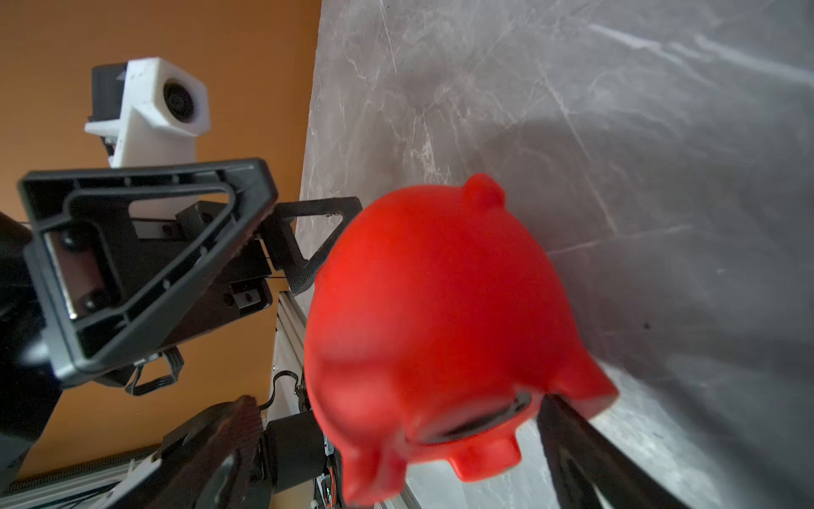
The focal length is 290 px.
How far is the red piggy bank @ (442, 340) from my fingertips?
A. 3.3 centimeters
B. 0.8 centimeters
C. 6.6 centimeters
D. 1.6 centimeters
A
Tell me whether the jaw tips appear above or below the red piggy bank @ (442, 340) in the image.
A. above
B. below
B
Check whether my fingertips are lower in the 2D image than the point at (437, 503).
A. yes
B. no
B
